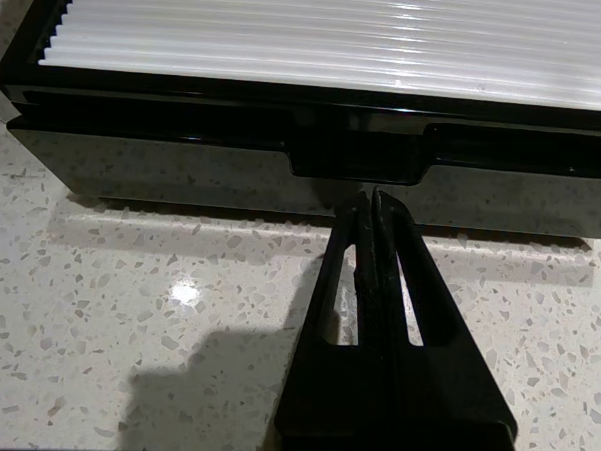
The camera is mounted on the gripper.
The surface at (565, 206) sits 15 cm from the camera.
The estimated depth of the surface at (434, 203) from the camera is 16 cm.
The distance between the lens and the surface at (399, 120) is 13 cm.
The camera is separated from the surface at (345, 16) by 15 cm.
